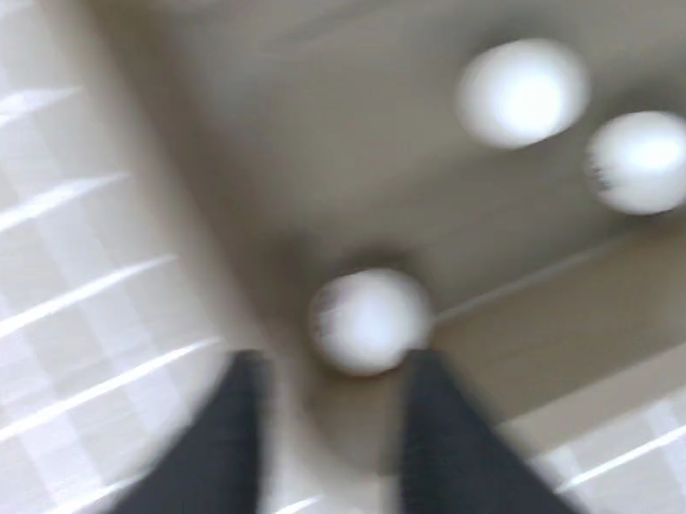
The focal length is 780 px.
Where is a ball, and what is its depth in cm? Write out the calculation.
Location: (649, 158)
Edge pixels: (644, 112), (655, 213)
Size in the image = √((655 - 644)² + (213 - 112)²) = 102 px
Real size ≈ 4.0 cm
Depth = focal length · real size / size in the image = 780 · 4.0 / 102 = 30.6 cm
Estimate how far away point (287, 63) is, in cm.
32.4
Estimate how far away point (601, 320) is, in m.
0.279
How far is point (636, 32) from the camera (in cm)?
32.9
